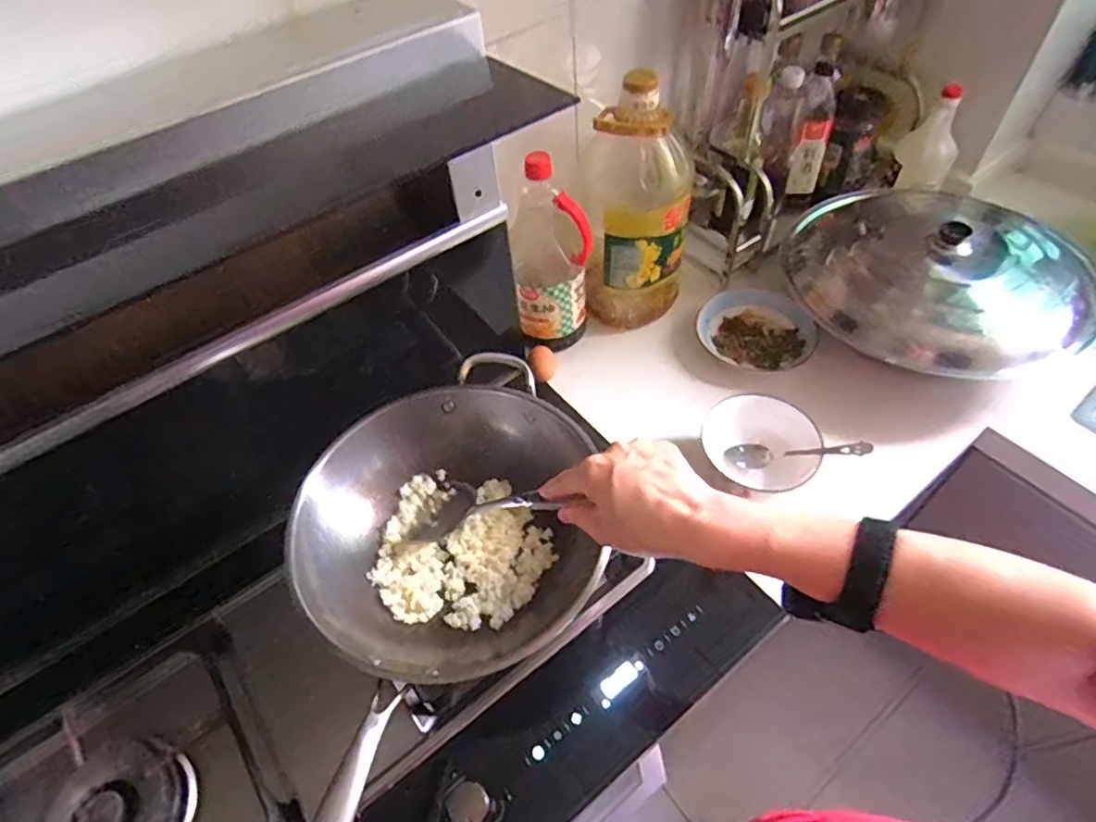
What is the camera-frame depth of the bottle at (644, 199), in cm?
82.8
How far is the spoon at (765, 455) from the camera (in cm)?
73.1
